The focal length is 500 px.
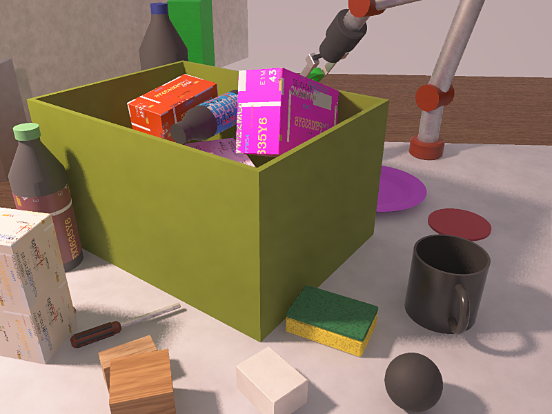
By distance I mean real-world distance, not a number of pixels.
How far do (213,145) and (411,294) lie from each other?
37.4 centimetres

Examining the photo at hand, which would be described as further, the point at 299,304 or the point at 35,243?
the point at 299,304

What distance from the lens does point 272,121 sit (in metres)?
0.594

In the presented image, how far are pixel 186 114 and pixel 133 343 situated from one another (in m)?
0.336

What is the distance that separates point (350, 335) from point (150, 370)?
21.9cm

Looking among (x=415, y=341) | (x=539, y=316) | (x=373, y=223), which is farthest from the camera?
(x=373, y=223)

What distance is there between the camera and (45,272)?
1.770 ft

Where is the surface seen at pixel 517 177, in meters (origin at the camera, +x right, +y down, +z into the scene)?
(0.478, -0.058, 0.997)

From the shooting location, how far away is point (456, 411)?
1.667 feet

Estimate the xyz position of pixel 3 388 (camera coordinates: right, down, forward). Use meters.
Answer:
(-0.286, 0.191, 0.529)

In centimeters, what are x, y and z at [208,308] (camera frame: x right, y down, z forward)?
(-8.5, 12.6, 62.7)

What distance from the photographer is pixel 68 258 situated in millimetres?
705

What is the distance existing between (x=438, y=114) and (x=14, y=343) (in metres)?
0.856

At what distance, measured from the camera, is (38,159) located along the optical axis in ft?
2.096

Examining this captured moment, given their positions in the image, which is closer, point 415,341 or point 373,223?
point 415,341

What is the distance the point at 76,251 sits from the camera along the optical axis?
71.4cm

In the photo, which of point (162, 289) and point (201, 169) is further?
point (162, 289)

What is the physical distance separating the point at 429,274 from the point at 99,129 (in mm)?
432

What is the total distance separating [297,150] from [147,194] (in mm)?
198

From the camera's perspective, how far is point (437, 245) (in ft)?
2.121

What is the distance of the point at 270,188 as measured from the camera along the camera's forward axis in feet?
1.677

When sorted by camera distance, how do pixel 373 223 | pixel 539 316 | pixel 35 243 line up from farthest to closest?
pixel 373 223 → pixel 539 316 → pixel 35 243

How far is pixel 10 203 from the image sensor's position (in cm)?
264.1
